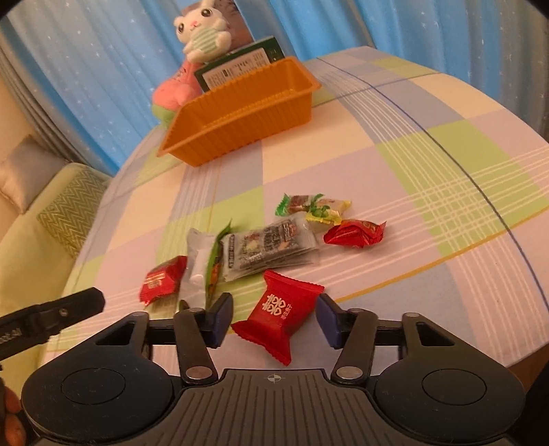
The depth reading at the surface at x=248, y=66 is 49.2 cm.
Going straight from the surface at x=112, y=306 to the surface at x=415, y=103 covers 52.0 cm.
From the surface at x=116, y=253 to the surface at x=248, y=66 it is 47.9 cm.
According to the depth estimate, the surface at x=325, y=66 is 55.6 cm from the camera.
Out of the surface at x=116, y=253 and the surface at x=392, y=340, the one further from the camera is the surface at x=116, y=253.
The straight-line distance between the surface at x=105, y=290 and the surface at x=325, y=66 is 69.1 cm.
